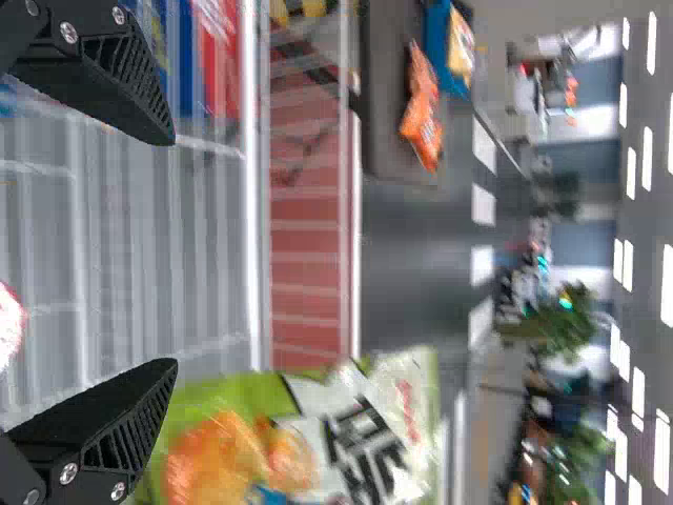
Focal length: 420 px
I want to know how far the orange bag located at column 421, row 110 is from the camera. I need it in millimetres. 1193 mm
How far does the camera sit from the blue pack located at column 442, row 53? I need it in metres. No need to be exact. 1.35 m
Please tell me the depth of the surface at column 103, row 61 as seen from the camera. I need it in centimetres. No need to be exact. 11 cm
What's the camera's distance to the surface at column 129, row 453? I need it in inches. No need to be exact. 5 in
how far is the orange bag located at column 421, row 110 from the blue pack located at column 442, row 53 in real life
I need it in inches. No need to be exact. 12 in
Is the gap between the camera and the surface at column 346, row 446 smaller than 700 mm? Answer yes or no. Yes
